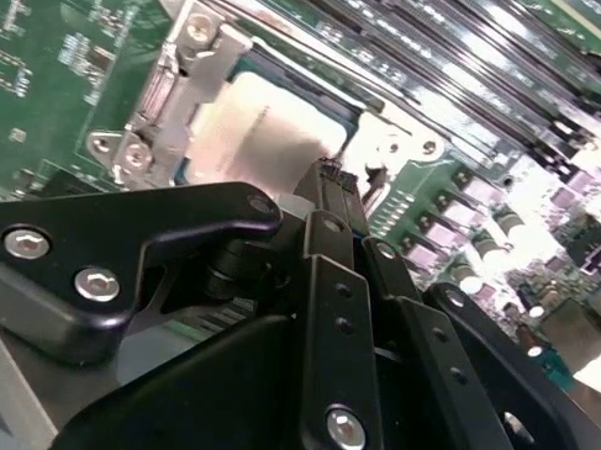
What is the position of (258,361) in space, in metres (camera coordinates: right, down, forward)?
(-0.007, 0.022, 0.079)

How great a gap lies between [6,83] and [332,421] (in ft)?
0.483

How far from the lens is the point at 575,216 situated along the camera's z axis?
0.585ft

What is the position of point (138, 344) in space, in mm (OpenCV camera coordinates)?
(-65, 48, 197)

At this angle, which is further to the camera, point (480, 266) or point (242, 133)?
point (480, 266)

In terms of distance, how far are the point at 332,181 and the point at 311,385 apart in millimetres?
91

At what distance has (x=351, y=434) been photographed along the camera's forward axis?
6.6cm

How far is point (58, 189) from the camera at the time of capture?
0.527 feet

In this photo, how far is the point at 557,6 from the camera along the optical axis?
0.141 meters

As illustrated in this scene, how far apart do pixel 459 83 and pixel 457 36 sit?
0.014 meters

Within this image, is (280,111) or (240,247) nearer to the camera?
(240,247)

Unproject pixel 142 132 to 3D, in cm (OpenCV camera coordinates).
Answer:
(-5.1, -3.0, 15.5)

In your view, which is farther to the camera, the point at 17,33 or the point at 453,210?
the point at 453,210

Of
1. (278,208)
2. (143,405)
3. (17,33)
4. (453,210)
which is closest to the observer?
(143,405)

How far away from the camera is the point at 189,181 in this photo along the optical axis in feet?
0.527

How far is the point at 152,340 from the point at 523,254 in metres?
0.151

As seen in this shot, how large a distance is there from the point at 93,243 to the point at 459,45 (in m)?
0.119

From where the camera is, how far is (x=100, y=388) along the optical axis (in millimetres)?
71

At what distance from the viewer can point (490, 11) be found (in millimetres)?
141

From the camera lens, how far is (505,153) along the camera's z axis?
0.165 meters

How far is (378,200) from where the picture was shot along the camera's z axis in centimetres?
16.7

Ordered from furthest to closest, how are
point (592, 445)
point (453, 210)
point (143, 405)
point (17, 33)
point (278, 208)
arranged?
point (453, 210), point (17, 33), point (278, 208), point (592, 445), point (143, 405)
